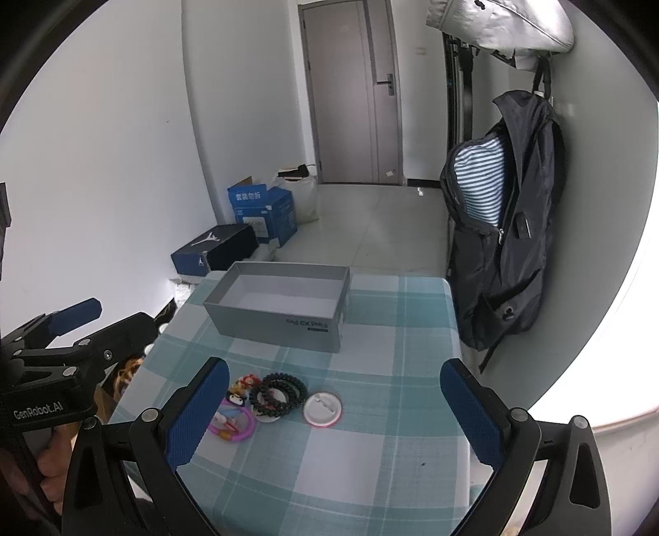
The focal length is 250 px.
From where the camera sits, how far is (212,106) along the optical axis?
1.011 m

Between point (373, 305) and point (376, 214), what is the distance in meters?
1.428

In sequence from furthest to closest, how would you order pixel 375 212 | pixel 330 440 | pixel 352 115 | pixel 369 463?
pixel 352 115 → pixel 375 212 → pixel 330 440 → pixel 369 463

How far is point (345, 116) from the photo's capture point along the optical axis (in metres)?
1.943

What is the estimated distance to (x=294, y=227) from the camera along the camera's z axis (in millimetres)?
1506

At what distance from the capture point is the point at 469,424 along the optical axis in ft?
0.238

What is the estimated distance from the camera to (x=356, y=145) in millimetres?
2099

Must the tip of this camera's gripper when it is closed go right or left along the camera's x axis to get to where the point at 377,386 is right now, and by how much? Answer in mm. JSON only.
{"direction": "right", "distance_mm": 44}

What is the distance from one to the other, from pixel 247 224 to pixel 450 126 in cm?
161.0

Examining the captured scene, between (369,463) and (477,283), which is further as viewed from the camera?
(477,283)

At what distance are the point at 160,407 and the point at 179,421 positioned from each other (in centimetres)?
27.5

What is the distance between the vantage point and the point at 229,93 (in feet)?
3.572

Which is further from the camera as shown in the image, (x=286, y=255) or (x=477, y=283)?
(x=286, y=255)

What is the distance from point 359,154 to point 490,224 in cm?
214.9

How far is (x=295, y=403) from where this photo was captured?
0.239m

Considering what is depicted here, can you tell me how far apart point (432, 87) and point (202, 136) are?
1.810m

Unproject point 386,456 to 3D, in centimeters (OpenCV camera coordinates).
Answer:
(4.7, 15.9, 19.6)

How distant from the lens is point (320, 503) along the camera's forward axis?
0.538 feet

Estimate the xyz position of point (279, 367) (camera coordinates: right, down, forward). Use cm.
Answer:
(-6.9, 9.8, 29.2)

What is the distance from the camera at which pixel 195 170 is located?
3.347ft

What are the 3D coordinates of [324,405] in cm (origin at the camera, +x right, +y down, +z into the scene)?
(-1.2, 12.5, 24.6)

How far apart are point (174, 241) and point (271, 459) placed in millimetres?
1099

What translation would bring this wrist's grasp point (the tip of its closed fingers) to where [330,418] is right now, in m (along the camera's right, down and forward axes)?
(-0.007, 0.098, 0.104)

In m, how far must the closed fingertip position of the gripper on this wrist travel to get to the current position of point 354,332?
0.198

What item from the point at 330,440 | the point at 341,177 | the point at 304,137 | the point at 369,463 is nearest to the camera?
the point at 369,463

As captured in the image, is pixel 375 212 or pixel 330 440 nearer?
pixel 330 440

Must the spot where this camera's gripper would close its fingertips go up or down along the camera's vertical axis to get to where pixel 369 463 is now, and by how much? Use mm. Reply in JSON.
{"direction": "down", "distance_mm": 128}
